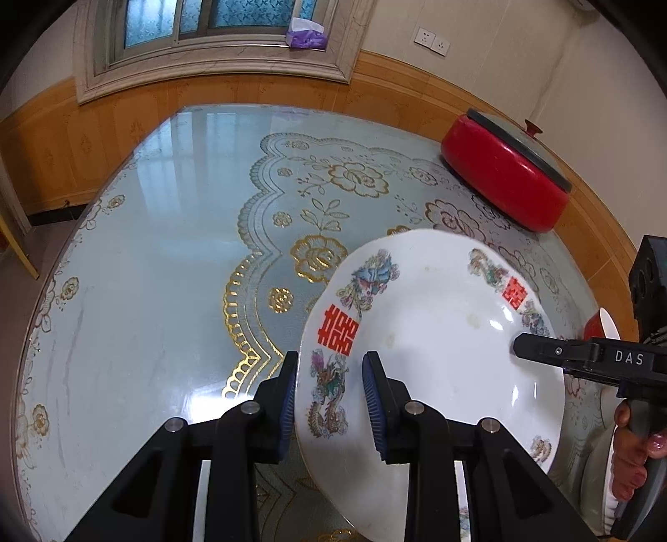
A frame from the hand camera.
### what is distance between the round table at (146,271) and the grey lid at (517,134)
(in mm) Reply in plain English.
Just about 612 mm.

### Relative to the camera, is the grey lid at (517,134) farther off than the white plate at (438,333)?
yes

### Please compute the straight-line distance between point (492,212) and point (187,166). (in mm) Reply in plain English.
Approximately 506 mm.

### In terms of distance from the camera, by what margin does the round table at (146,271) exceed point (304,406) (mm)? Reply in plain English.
It's 85 mm deeper.

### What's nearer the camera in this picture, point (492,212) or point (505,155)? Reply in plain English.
Point (505,155) is closer.

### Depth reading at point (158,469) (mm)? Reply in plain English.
About 47 mm.

